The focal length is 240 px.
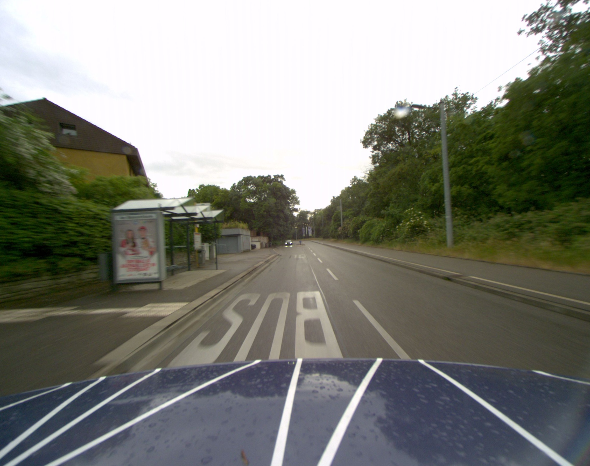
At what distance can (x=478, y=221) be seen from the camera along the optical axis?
15.9 m

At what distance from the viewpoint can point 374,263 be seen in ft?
44.3

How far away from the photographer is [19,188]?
731 centimetres

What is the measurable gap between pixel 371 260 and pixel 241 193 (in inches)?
1839

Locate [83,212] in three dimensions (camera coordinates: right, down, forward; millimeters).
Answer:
(-6981, -677, 8016)

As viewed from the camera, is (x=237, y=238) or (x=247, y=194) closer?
(x=237, y=238)

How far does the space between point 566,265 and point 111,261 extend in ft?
44.2

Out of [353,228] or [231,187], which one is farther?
[231,187]

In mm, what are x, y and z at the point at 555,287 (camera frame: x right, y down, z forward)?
(6688, 1385, 5851)

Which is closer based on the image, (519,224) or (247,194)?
(519,224)

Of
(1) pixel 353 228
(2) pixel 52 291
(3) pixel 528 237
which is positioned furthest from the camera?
(1) pixel 353 228

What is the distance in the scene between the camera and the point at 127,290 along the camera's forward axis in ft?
25.3

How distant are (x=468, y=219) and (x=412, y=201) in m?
8.18

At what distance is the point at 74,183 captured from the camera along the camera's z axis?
34.2 feet

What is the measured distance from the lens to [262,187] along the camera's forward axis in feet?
177

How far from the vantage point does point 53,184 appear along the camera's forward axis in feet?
24.9

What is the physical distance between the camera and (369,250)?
21.2 meters

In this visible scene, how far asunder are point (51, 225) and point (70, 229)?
48 cm

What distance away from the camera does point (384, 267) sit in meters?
11.7

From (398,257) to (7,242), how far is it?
15791 millimetres

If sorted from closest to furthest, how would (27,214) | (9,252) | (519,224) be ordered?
(9,252) → (27,214) → (519,224)

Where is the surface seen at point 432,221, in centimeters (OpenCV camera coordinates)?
(1018, -83, 1728)

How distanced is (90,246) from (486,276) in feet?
43.6
